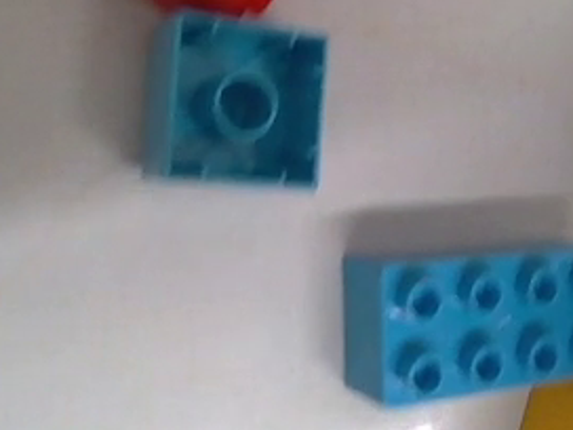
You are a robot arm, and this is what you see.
The camera is separated from the surface at (228, 199) by 0.183 meters.
The range from the camera to the surface at (192, 232) is 0.180 meters.
Looking through the camera, the surface at (78, 348) is about 0.172 meters away.
The camera is separated from the surface at (93, 3) by 0.170 meters.
The surface at (346, 66) lies at roughly 0.192 meters from the camera.
